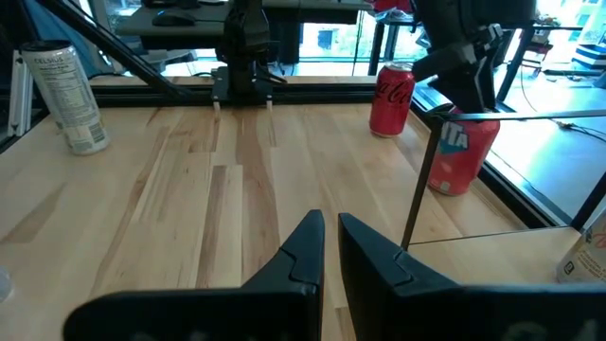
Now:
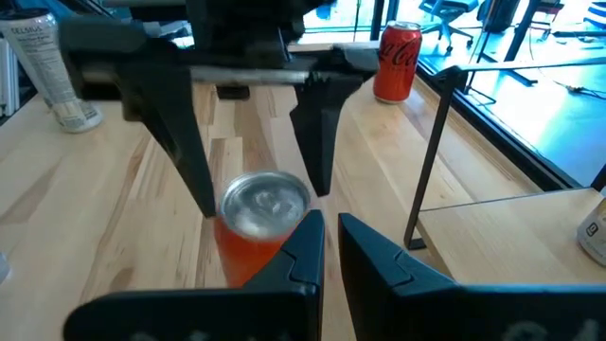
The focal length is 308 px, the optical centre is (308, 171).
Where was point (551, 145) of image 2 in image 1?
[540, 178]
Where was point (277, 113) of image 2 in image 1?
[277, 143]
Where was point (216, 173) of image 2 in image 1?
[216, 201]
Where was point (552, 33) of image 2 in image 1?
[542, 71]
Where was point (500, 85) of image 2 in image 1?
hidden
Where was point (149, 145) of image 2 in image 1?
[153, 170]
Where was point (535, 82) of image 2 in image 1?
[526, 118]
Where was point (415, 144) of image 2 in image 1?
[406, 177]
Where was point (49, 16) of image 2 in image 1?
[71, 48]
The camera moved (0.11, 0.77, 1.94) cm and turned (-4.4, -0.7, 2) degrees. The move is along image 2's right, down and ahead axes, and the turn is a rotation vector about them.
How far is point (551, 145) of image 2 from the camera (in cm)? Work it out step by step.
Match in image 1: (540, 178)
Lens distortion: small
With the camera's turn undone = (540, 178) rotated by (4.4, 0.7, -2) degrees = (546, 146)
Parallax in x = 546 - 551 = -5 px, too small to triangulate
Estimated depth ≈ 199.3 cm
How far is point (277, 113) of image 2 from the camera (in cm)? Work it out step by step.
Match in image 1: (277, 143)
Lens distortion: small
With the camera's turn undone = (277, 143) rotated by (4.4, 0.7, -2) degrees = (279, 120)
Parallax in y = 120 - 113 = 7 px, too small to triangulate
Estimated depth ≈ 51.1 cm
